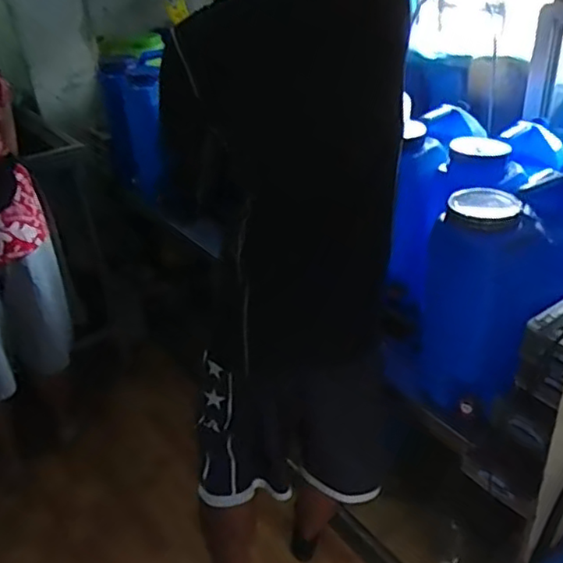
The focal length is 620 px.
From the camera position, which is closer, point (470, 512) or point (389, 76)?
point (389, 76)

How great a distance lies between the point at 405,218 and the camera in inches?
50.57

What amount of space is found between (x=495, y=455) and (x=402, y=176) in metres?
0.56

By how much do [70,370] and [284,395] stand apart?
97.9 centimetres

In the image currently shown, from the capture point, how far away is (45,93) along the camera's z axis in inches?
84.63

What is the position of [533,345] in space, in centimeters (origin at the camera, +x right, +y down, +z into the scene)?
(39.1, 9.9, 93.4)

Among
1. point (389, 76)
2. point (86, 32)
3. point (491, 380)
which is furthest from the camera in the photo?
point (86, 32)

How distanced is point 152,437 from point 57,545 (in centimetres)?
37.8

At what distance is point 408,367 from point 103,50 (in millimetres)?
1642

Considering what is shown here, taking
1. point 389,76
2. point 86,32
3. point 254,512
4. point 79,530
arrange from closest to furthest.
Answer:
point 389,76, point 254,512, point 79,530, point 86,32

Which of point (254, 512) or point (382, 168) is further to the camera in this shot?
point (254, 512)

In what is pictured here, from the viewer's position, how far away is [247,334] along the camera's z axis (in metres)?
1.15

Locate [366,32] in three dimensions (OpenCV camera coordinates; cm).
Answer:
(13.1, -37.6, 95.2)

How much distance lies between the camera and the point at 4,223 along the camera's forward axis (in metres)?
1.54

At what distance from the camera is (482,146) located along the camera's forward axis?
113.7 cm

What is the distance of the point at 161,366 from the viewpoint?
198.2 cm

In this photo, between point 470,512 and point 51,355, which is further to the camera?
point 51,355

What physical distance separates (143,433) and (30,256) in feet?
2.05

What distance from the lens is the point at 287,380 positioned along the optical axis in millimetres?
1181

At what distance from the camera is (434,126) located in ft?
4.15

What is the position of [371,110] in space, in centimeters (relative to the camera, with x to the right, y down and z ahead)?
(14.8, -27.6, 101.3)

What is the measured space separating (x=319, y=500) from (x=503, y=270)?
0.81m

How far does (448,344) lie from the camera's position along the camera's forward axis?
3.575ft
